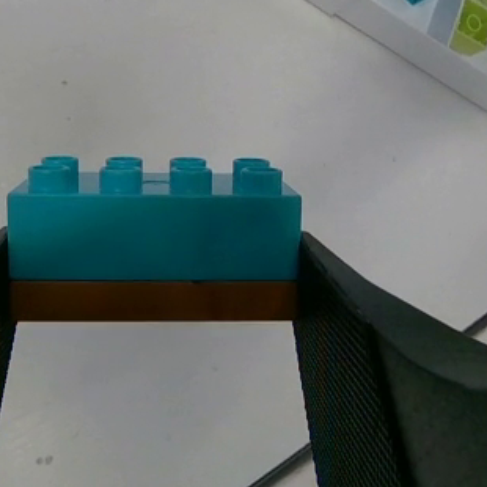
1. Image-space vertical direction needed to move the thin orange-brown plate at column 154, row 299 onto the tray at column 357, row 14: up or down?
Up.
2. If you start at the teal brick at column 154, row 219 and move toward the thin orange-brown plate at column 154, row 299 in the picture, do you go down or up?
Down.
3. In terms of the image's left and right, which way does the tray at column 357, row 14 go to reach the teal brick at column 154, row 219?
Left.
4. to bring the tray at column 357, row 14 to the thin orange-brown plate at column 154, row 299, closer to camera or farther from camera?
Closer.
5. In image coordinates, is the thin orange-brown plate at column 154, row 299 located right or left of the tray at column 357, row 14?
Left.
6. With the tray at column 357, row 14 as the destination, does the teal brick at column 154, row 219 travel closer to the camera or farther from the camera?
Farther.
